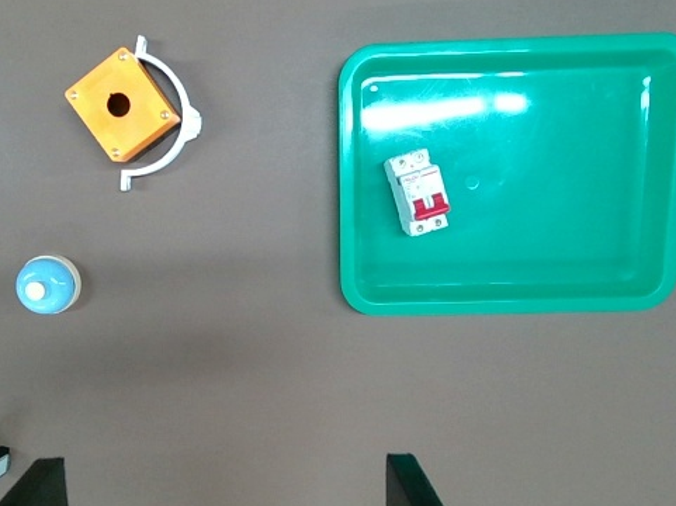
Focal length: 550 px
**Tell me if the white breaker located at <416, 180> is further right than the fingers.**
Yes

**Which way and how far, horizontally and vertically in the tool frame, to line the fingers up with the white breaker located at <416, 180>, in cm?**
Right: 15.4 cm, then up: 10.0 cm

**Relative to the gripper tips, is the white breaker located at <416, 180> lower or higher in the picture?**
Higher

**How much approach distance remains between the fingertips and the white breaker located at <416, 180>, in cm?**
34.1 cm

